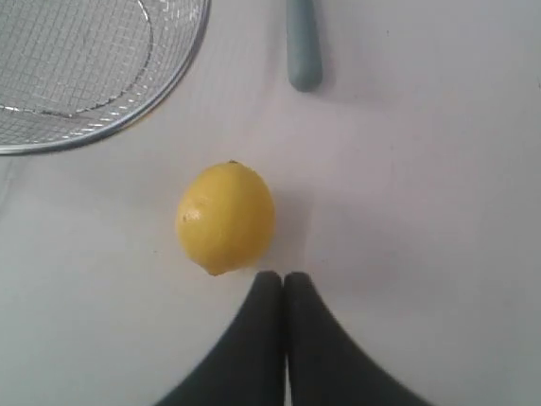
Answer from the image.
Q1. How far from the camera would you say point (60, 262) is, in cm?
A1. 30.8 centimetres.

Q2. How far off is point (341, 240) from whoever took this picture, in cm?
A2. 31.2 centimetres.

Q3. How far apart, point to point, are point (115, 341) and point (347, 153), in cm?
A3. 19.5 centimetres.

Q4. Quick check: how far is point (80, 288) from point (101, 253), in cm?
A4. 2.5 centimetres.

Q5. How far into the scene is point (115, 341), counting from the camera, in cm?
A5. 30.1 centimetres.

